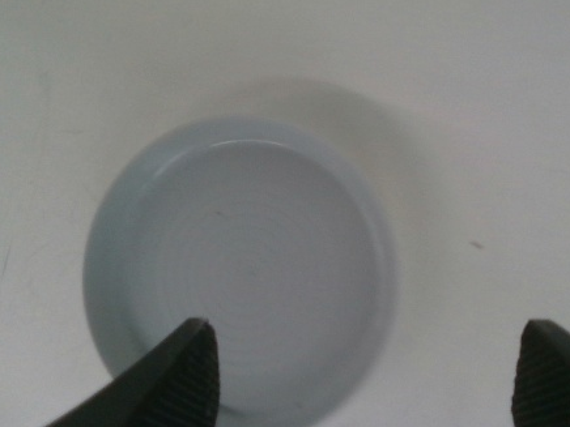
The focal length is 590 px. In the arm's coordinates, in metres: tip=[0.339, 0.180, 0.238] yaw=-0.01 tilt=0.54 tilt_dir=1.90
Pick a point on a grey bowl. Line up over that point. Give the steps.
Grey bowl: pixel (241, 268)
Spot straight below the gripper: (420, 323)
Error right in the image ≈ -0.099 m
Error up in the image ≈ 0.029 m
Image right, in the arm's axes = (cos(yaw), sin(yaw)) = (cos(-0.01), sin(-0.01)) = (1.000, -0.010)
Image up, in the arm's axes = (-sin(yaw), cos(yaw)) = (0.010, 1.000)
Move = error right × image right + error up × image up = -0.099 × (1.000, -0.010) + 0.029 × (0.010, 1.000) = (-0.099, 0.030) m
New position = tip + move = (0.339, 0.180) + (-0.099, 0.030) = (0.240, 0.210) m
Length of the move = √((-0.099)² + 0.030²) = 0.103 m
Already lined up (within 0.02 m)? 0.103 ≥ 0.02, so no
